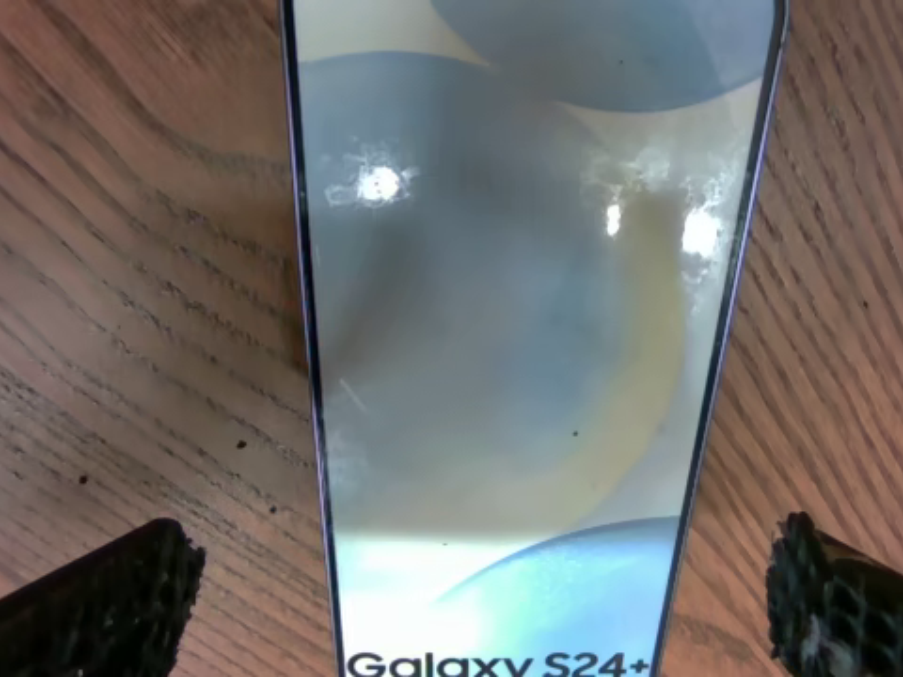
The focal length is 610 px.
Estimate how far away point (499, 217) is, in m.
0.104
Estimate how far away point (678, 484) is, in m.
0.124
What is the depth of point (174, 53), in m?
0.100
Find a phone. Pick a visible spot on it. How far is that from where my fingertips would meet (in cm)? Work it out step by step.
Where the fingertips would meet: pixel (485, 556), depth ~ 9.5 cm
Phone: pixel (529, 134), depth ~ 9.9 cm
Ahead = object depth - fingertip depth = 9.9 - 9.5 = 0.4 cm
Right of the fingertips ~ 0.7 cm
Down from the fingertips ~ -6.7 cm
Straight-line distance = sqrt(ahead**2 + right**2 + down**2) = sqrt(0.4**2 + 0.7**2 + (-6.7)**2) = 6.7 cm
